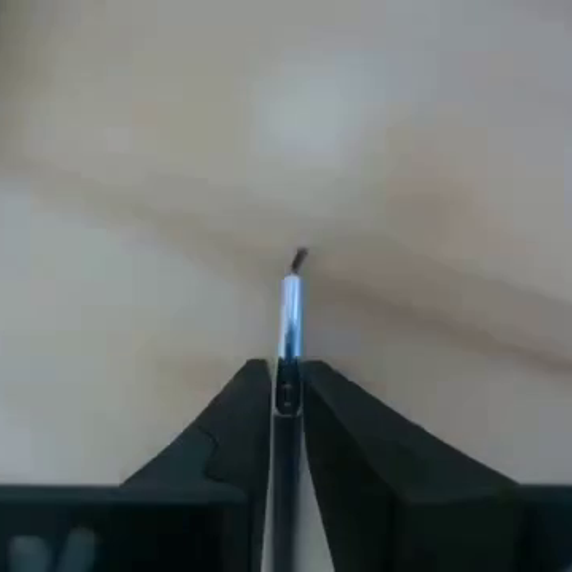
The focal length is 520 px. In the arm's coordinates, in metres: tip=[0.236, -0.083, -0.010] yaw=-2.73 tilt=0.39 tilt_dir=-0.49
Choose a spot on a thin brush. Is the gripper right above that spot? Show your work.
Thin brush: pixel (288, 310)
Going straight down, the gripper lands at: (292, 364)
Offset right in the image ≈ -0.001 m
Offset up in the image ≈ 0.012 m
Image right, in the arm's axes = (cos(yaw), sin(yaw)) = (cos(-2.73), sin(-2.73)) = (-0.916, -0.400)
Image up, in the arm's axes = (-sin(yaw), cos(yaw)) = (0.400, -0.916)
Move = offset right · image right + offset up · image up = -0.001 · (-0.916, -0.400) + 0.012 · (0.400, -0.916) = (0.006, -0.011) m
New position = tip + move = (0.236, -0.083) + (0.006, -0.011) = (0.242, -0.094) m
Distance to move = √(0.006² + (-0.011)²) = 0.013 m
Lined up (within 0.02 m)? 0.013 < 0.02, so yes
